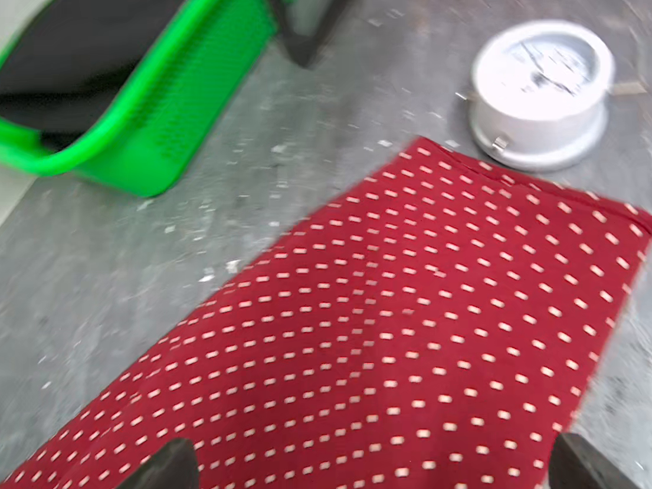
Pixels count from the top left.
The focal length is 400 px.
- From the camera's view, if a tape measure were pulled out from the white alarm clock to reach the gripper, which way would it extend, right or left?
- Left
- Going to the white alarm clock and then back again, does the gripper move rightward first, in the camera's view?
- Yes
